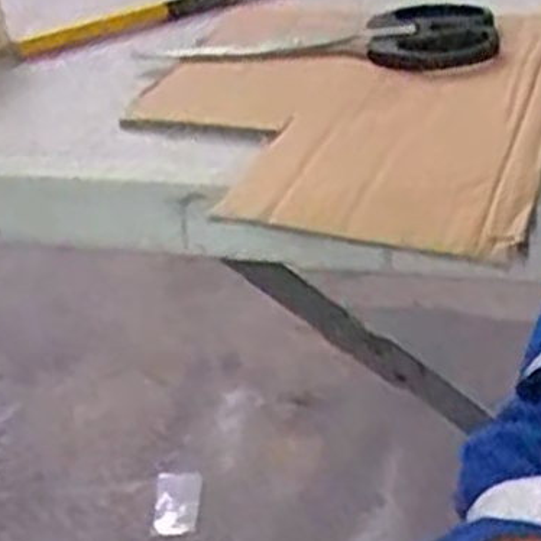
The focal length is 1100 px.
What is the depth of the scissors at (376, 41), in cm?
55.2
